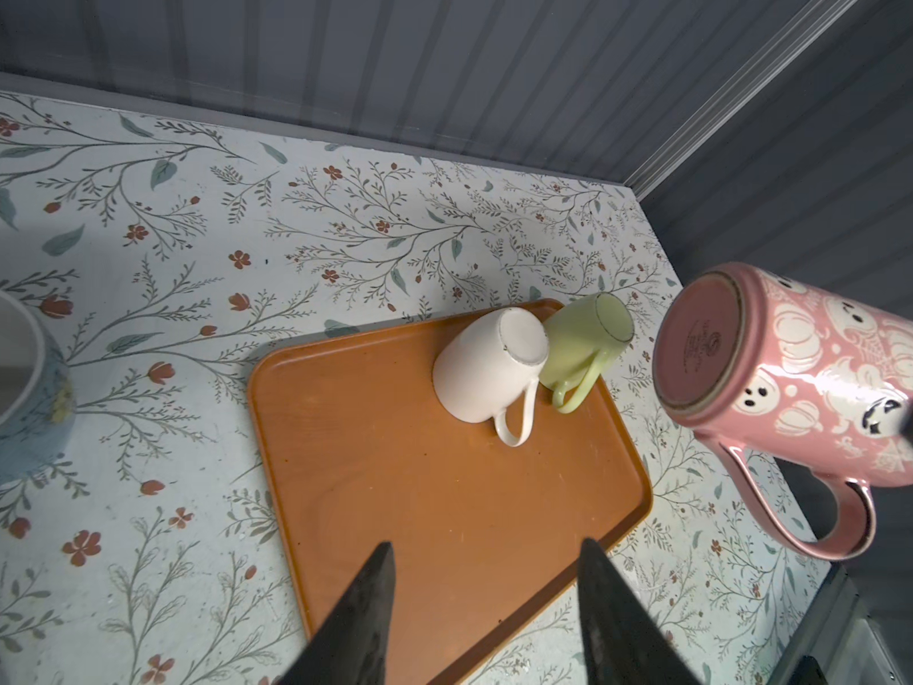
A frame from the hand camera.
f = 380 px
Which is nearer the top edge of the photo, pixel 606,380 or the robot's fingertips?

pixel 606,380

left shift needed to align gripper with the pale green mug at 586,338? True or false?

false

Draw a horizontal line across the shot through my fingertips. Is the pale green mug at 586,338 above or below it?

above

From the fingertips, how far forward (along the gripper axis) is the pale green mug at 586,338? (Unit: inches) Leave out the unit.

11.2

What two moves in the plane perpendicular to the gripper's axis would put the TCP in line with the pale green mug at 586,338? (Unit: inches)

4.1 to the right, 3.3 down

